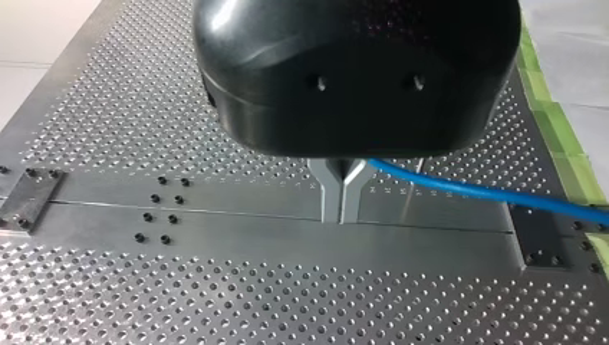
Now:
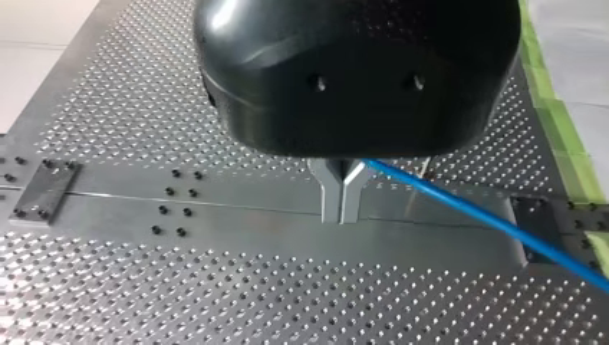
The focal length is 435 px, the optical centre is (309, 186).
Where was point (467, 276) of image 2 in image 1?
[463, 281]
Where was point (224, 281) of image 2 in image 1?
[209, 289]
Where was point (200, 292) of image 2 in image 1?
[183, 301]
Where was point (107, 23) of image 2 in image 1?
[98, 35]
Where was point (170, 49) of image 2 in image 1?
[160, 58]
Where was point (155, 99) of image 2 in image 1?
[145, 108]
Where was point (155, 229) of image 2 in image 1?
[139, 237]
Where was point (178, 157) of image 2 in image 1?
[166, 164]
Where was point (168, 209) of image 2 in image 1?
[153, 216]
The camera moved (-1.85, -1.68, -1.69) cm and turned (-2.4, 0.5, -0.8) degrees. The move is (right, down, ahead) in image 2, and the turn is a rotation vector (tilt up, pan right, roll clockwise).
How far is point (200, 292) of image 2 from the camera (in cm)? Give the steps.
Same point in image 1: (183, 301)
Lens distortion: small
With the camera's turn undone = (183, 301) rotated by (2.4, -0.5, 0.8) degrees = (179, 280)
Parallax in x = 179 - 200 = -21 px
Pixels from centre = 179 - 309 = -130 px
Depth = (focal length * move right - pixels from centre * move ahead) / parallax = (435 * (-1.85) - (-130) * (-1.69)) / (-21) = (-804.75 - 219.7) / (-21) = -1024.45 / (-21) = 48.8 cm
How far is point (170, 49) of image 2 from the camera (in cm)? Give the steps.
Same point in image 1: (160, 58)
Lens distortion: small
With the camera's turn undone = (160, 58) rotated by (2.4, -0.5, 0.8) degrees = (156, 35)
Parallax in x = 156 - 170 = -14 px
Pixels from centre = 156 - 309 = -153 px
Depth = (focal length * move right - pixels from centre * move ahead) / parallax = (435 * (-1.85) - (-153) * (-1.69)) / (-14) = (-804.75 - 258.57) / (-14) = -1063.32 / (-14) = 76.0 cm
